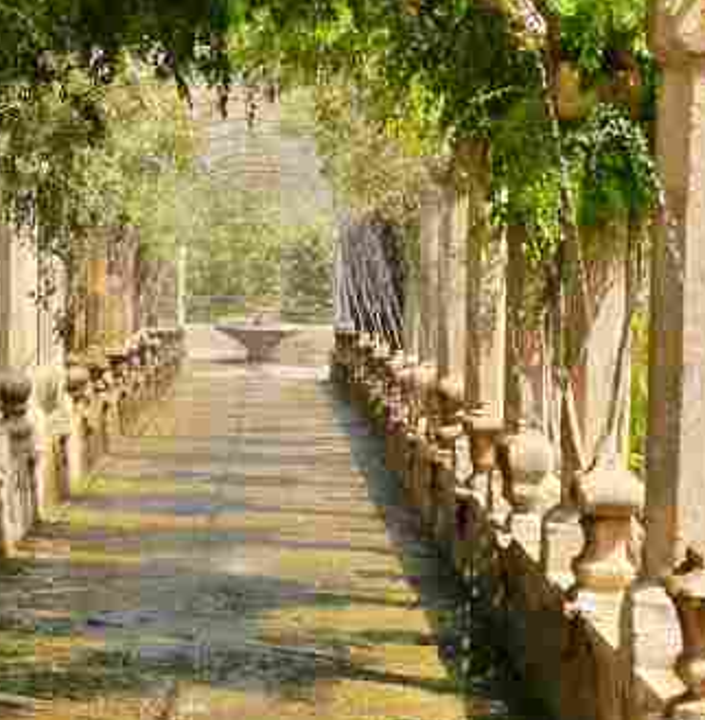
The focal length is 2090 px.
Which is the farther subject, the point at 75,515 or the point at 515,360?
the point at 75,515

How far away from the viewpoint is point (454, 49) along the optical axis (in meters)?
8.16

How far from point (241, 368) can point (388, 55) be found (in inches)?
1343

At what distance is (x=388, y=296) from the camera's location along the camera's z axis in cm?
2402

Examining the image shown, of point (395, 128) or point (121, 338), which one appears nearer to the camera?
point (395, 128)

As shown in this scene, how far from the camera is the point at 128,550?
1270 cm

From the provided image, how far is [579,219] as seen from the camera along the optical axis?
761 cm

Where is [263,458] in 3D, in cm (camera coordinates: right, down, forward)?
(-84, 93, 1984)

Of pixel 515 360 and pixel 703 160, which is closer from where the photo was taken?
pixel 703 160

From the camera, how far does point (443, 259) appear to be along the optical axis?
14.9 m

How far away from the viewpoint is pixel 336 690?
829 cm

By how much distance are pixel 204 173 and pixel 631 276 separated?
23.6 m

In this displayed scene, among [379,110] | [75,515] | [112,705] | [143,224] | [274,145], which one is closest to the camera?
[112,705]

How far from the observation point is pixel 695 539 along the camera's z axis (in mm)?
6157

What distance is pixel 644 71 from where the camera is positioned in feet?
23.8

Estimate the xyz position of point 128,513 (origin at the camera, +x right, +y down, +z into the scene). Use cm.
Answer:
(-159, 108, 1483)

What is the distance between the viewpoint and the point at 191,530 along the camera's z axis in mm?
13778

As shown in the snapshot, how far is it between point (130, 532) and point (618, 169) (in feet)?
22.5

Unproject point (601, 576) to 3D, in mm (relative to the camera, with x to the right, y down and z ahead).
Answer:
(853, 744, 7213)

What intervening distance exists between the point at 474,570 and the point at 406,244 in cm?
947

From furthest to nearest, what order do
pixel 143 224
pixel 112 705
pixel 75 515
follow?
pixel 143 224 → pixel 75 515 → pixel 112 705

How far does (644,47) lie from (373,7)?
4.40ft

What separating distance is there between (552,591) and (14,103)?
191 inches
